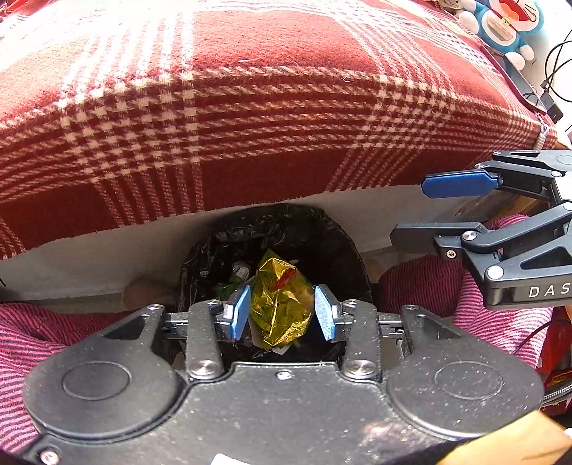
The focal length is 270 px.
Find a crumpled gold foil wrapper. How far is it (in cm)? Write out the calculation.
Position in the image: (282, 304)
Endpoints: (279, 348), (285, 261)
Span in the image = √((285 − 279)² + (348 − 261)²) = 87 px
Actual span ≈ 14.6 cm
Distance from the camera = focal length × actual span / span in the image = 270 × 14.6 / 87 = 45.3 cm
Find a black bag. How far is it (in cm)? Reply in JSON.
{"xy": [321, 243], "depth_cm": 42.7}
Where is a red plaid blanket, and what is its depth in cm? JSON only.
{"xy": [250, 107], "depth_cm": 14.8}
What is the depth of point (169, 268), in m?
0.473
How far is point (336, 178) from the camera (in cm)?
25.0
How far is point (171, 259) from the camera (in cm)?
43.4
